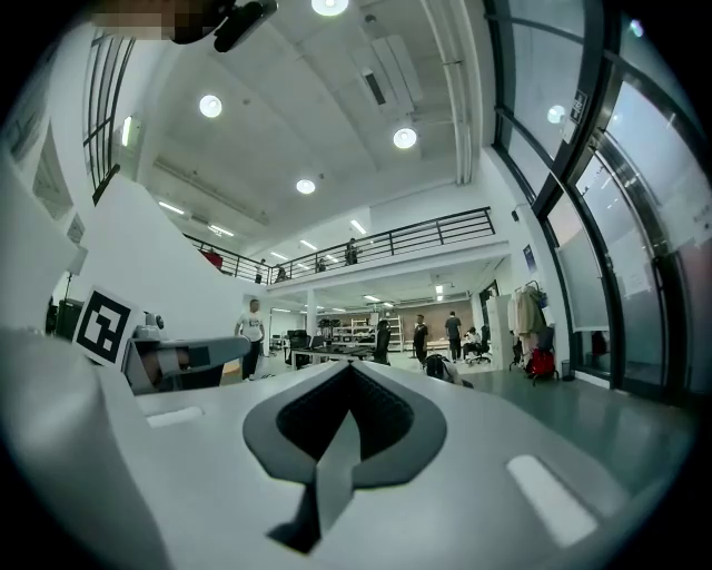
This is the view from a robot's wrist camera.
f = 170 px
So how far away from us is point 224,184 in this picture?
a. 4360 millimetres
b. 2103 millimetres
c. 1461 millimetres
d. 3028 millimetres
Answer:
a.
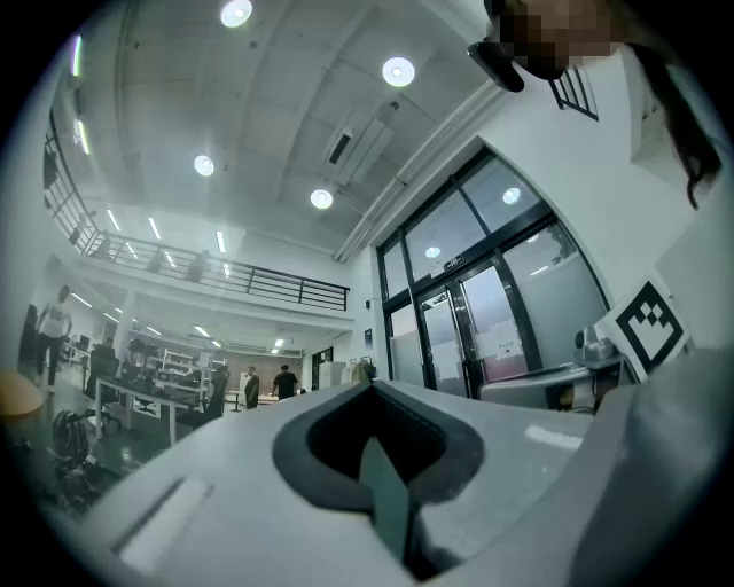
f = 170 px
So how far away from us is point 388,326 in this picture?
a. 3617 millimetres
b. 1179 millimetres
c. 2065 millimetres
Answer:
a.
